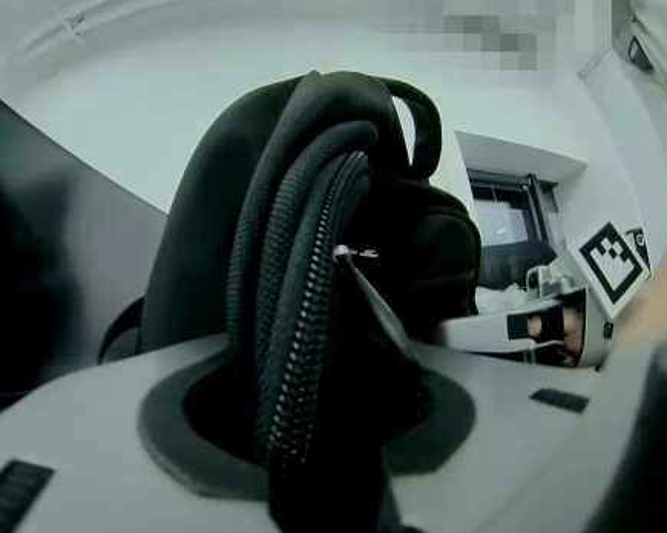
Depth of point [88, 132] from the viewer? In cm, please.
about 71.0 cm
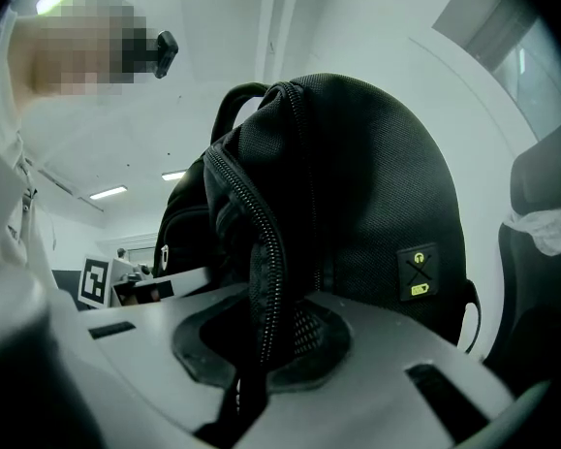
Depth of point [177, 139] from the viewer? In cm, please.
about 198.1 cm
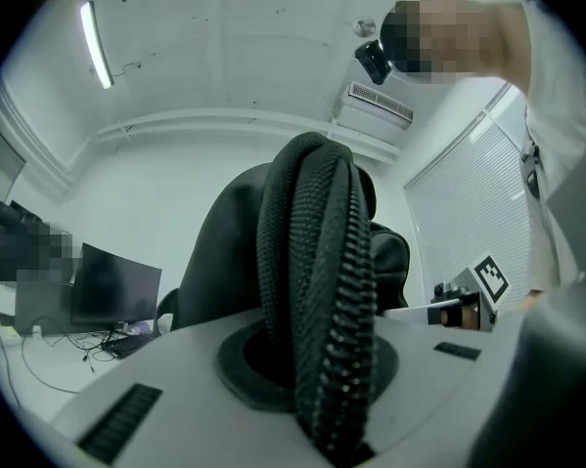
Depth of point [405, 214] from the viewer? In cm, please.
about 138.2 cm
